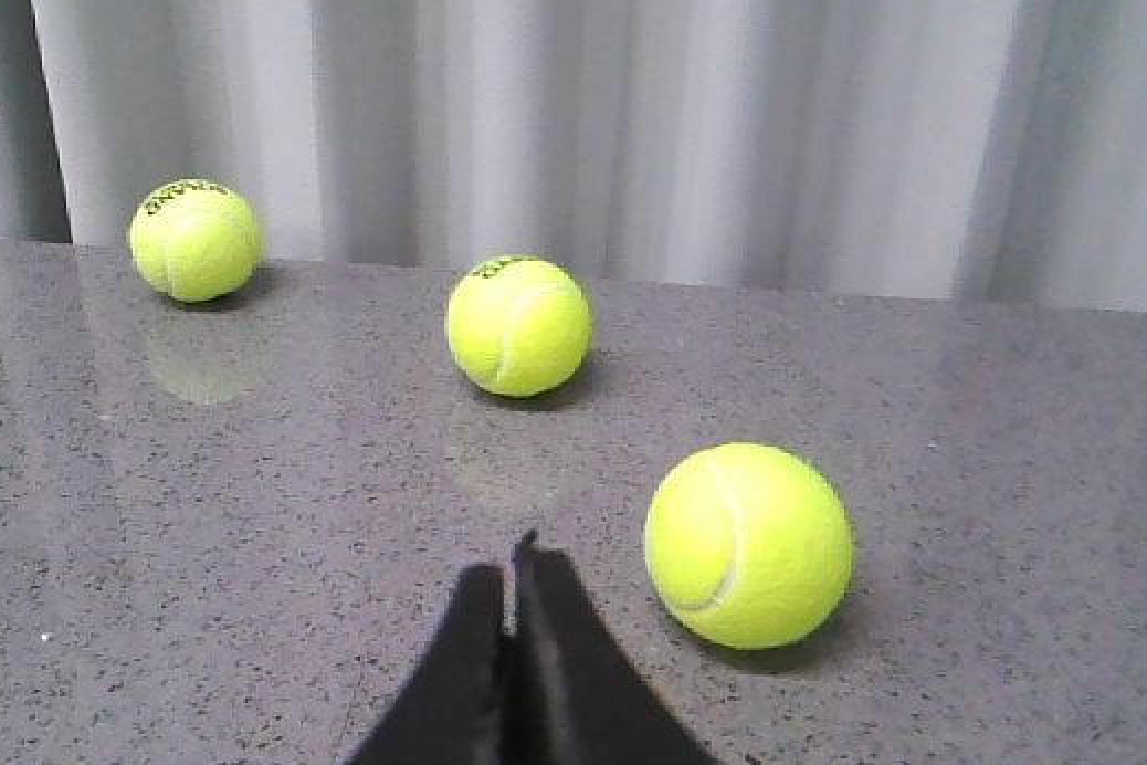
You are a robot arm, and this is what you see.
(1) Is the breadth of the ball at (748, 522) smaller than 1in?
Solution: No.
